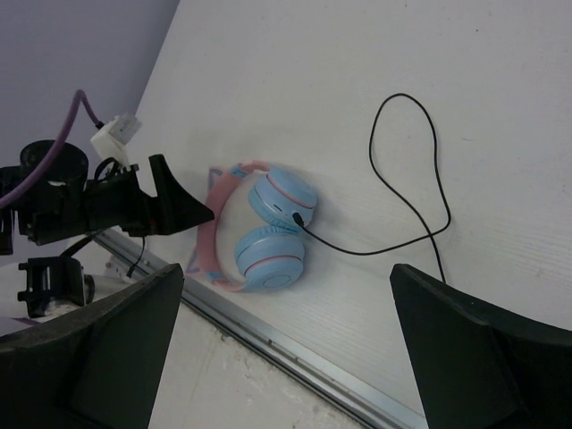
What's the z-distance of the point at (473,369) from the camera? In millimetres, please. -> The camera is 85 mm from the point at (473,369).
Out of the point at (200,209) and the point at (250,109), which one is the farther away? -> The point at (250,109), I'd say.
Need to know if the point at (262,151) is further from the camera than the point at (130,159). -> No
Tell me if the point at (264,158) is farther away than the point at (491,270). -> Yes
